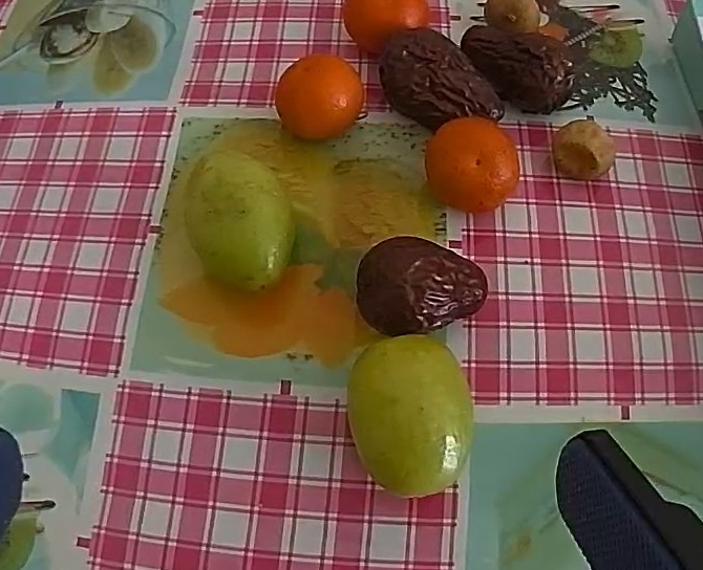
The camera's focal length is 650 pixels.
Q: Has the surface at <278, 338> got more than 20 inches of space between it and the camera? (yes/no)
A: no
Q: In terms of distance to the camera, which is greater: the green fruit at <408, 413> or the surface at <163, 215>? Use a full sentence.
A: Comparing how far the green fruit at <408, 413> and the surface at <163, 215> are from the camera, the farther is the surface at <163, 215>.
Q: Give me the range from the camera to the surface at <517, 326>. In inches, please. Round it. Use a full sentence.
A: The distance between the lens and the surface at <517, 326> is 9 inches.
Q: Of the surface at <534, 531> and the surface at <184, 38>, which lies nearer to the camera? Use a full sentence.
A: In this photo, of the surface at <534, 531> and the surface at <184, 38>, the one closer to the camera is the surface at <534, 531>.
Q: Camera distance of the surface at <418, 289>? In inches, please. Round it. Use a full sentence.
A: The camera is separated from the surface at <418, 289> by 8 inches.
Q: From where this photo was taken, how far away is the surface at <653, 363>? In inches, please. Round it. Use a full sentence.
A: In camera coordinates, the surface at <653, 363> has a depth of 9 inches.
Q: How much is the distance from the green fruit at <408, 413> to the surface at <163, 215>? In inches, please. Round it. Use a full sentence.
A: The distance from the green fruit at <408, 413> to the surface at <163, 215> is 5 inches.
